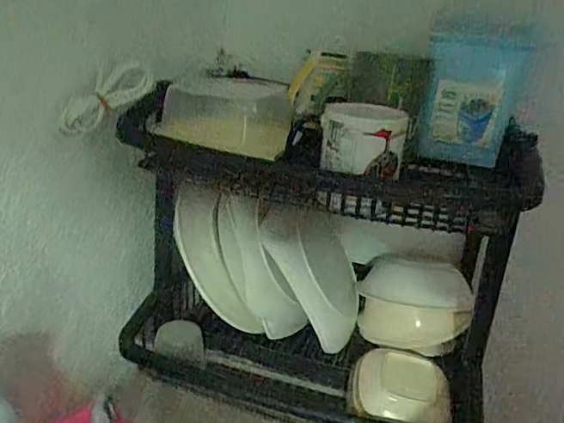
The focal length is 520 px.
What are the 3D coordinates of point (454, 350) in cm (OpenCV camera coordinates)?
(22.2, 17.9, 66.7)

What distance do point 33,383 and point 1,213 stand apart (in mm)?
200

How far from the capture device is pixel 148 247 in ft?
2.270

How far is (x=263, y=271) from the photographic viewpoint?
2.156 feet

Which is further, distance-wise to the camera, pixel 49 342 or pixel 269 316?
pixel 269 316

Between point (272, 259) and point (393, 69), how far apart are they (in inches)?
10.86

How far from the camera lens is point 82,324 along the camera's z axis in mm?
641

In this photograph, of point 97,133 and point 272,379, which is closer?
point 97,133

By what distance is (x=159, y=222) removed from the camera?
672mm

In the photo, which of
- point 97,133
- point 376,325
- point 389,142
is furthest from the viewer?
point 376,325

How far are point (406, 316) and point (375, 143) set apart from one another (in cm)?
28.3

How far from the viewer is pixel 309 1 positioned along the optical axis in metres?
0.560

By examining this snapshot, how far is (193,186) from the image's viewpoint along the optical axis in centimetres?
64.4

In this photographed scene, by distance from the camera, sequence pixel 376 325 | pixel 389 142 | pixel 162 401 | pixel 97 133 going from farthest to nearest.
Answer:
pixel 376 325, pixel 162 401, pixel 97 133, pixel 389 142

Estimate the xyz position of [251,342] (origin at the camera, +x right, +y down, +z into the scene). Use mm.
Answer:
(-40, 173, 684)

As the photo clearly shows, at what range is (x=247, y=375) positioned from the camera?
2.231 ft

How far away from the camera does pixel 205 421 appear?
624 millimetres

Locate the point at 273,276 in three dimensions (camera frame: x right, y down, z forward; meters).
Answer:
(-0.010, 0.083, 0.658)

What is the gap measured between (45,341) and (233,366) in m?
0.232

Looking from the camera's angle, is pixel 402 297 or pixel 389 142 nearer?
pixel 389 142

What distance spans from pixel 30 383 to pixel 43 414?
0.135 feet

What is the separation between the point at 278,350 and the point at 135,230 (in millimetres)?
244

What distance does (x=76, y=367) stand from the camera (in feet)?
2.041
